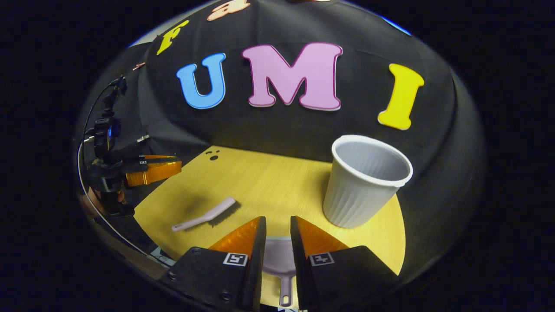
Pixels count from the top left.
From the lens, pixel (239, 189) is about 51 centimetres away.
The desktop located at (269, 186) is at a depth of 52 centimetres.
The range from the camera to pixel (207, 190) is 50 centimetres.
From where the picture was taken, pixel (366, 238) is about 28 centimetres away.
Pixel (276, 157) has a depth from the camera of 73 centimetres.
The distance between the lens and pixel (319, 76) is 40 centimetres.
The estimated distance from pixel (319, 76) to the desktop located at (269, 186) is 51 centimetres.
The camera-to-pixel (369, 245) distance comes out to 26 centimetres.
